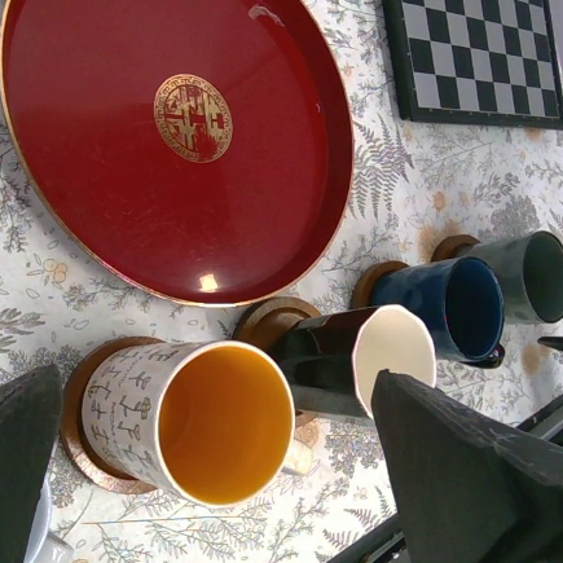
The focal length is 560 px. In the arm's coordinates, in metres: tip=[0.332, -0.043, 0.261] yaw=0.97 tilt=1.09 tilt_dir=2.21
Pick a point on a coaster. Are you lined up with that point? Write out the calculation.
Coaster: at (108, 478)
Spot straight below the gripper: (19, 386)
Gap right in the image ~ 0.058 m
Gap up in the image ~ -0.062 m
Image right, in the arm's axes = (cos(yaw), sin(yaw)) = (cos(0.97), sin(0.97)) = (0.565, 0.825)
Image up, in the arm's axes = (-sin(yaw), cos(yaw)) = (-0.825, 0.565)
Move = gap right * image right + gap up * image up = 0.058 * (0.565, 0.825) + (-0.062) * (-0.825, 0.565) = (0.084, 0.013) m
Target = tip + move = (0.332, -0.043) + (0.084, 0.013) = (0.416, -0.030) m
Length of the move = sqrt(0.084**2 + 0.013**2) = 0.085 m
Lined up (within 0.02 m)? 0.085 >= 0.02, so no
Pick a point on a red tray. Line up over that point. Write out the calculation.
Red tray: at (176, 104)
Spot straight below the gripper: (19, 386)
Gap right in the image ~ 0.104 m
Gap up in the image ~ 0.217 m
Image right, in the arm's axes = (cos(yaw), sin(yaw)) = (cos(0.97), sin(0.97)) = (0.565, 0.825)
Image up, in the arm's axes = (-sin(yaw), cos(yaw)) = (-0.825, 0.565)
Move = gap right * image right + gap up * image up = 0.104 * (0.565, 0.825) + 0.217 * (-0.825, 0.565) = (-0.120, 0.208) m
Target = tip + move = (0.332, -0.043) + (-0.120, 0.208) = (0.212, 0.165) m
Length of the move = sqrt((-0.120)**2 + 0.208**2) = 0.240 m
Lined up to begin with (within 0.02 m)? 0.240 >= 0.02, so no
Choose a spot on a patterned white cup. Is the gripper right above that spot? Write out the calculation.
Patterned white cup: at (188, 401)
Spot straight below the gripper: (19, 386)
Gap right in the image ~ 0.102 m
Gap up in the image ~ -0.010 m
Image right, in the arm's axes = (cos(yaw), sin(yaw)) = (cos(0.97), sin(0.97)) = (0.565, 0.825)
Image up, in the arm's axes = (-sin(yaw), cos(yaw)) = (-0.825, 0.565)
Move = gap right * image right + gap up * image up = 0.102 * (0.565, 0.825) + (-0.010) * (-0.825, 0.565) = (0.066, 0.078) m
Target = tip + move = (0.332, -0.043) + (0.066, 0.078) = (0.398, 0.035) m
Length of the move = sqrt(0.066**2 + 0.078**2) = 0.102 m
Lined up (within 0.02 m)? 0.102 >= 0.02, so no
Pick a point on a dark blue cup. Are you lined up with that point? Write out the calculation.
Dark blue cup: at (423, 294)
Spot straight below the gripper: (19, 386)
Gap right in the image ~ 0.310 m
Gap up in the image ~ 0.077 m
Image right, in the arm's axes = (cos(yaw), sin(yaw)) = (cos(0.97), sin(0.97)) = (0.565, 0.825)
Image up, in the arm's axes = (-sin(yaw), cos(yaw)) = (-0.825, 0.565)
Move = gap right * image right + gap up * image up = 0.310 * (0.565, 0.825) + 0.077 * (-0.825, 0.565) = (0.112, 0.299) m
Target = tip + move = (0.332, -0.043) + (0.112, 0.299) = (0.444, 0.256) m
Length of the move = sqrt(0.112**2 + 0.299**2) = 0.319 m
Lined up (within 0.02 m)? 0.319 >= 0.02, so no
